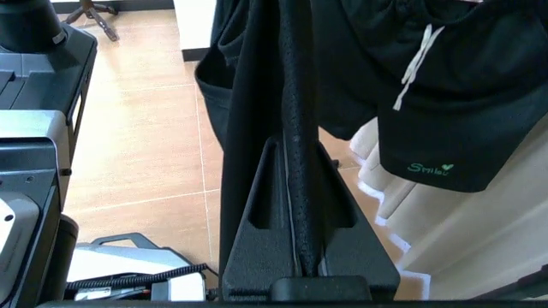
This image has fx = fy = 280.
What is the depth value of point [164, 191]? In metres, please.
around 1.199 metres
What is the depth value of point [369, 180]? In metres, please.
around 1.233 metres
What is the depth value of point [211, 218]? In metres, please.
around 1.144 metres
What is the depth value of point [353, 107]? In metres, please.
around 0.665 metres
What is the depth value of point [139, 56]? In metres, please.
around 1.774 metres
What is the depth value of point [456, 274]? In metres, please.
around 0.933 metres
